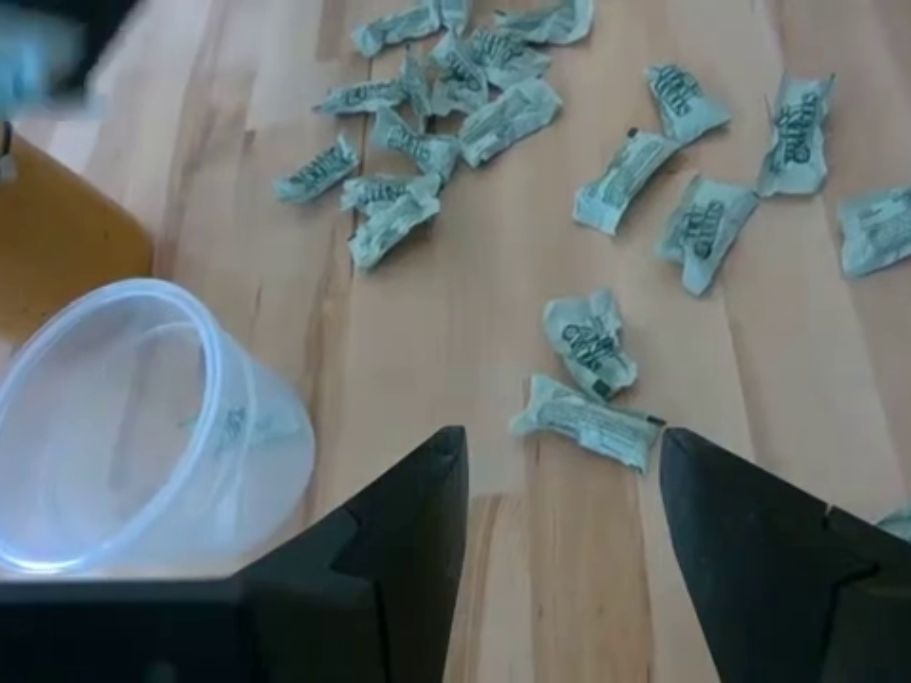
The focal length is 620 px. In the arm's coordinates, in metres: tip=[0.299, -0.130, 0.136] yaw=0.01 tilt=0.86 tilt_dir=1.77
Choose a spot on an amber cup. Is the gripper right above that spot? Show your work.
Amber cup: at (18, 238)
Where the gripper would land: (618, 566)
Error right in the picture ≈ -0.264 m
Error up in the picture ≈ 0.148 m
Picture right, in the arm's axes = (cos(yaw), sin(yaw)) = (cos(0.01), sin(0.01)) = (1.000, 0.010)
Picture up, in the arm's axes = (-sin(yaw), cos(yaw)) = (-0.010, 1.000)
Move = error right × picture right + error up × picture up = -0.264 × (1.000, 0.010) + 0.148 × (-0.010, 1.000) = (-0.265, 0.145) m
New position = tip + move = (0.299, -0.130) + (-0.265, 0.145) = (0.034, 0.015) m
Length of the move = √((-0.265)² + 0.145²) = 0.302 m
Lined up (within 0.02 m)? 0.302 ≥ 0.02, so no
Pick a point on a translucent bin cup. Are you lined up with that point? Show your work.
Translucent bin cup: at (145, 448)
Where the gripper would land: (618, 566)
Error right in the picture ≈ -0.233 m
Error up in the picture ≈ 0.066 m
Picture right, in the arm's axes = (cos(yaw), sin(yaw)) = (cos(0.01), sin(0.01)) = (1.000, 0.010)
Picture up, in the arm's axes = (-sin(yaw), cos(yaw)) = (-0.010, 1.000)
Move = error right × picture right + error up × picture up = -0.233 × (1.000, 0.010) + 0.066 × (-0.010, 1.000) = (-0.234, 0.064) m
New position = tip + move = (0.299, -0.130) + (-0.234, 0.064) = (0.065, -0.066) m
Length of the move = √((-0.234)² + 0.064²) = 0.243 m
Lined up (within 0.02 m)? 0.243 ≥ 0.02, so no
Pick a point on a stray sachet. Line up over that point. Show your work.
Stray sachet: at (904, 219)
Where the gripper would land: (618, 566)
Error right in the picture ≈ 0.122 m
Error up in the picture ≈ 0.120 m
Picture right, in the arm's axes = (cos(yaw), sin(yaw)) = (cos(0.01), sin(0.01)) = (1.000, 0.010)
Picture up, in the arm's axes = (-sin(yaw), cos(yaw)) = (-0.010, 1.000)
Move = error right × picture right + error up × picture up = 0.122 × (1.000, 0.010) + 0.120 × (-0.010, 1.000) = (0.121, 0.121) m
New position = tip + move = (0.299, -0.130) + (0.121, 0.121) = (0.420, -0.009) m
Length of the move = √(0.121² + 0.121²) = 0.171 m
Lined up to begin with (within 0.02 m)? 0.171 ≥ 0.02, so no
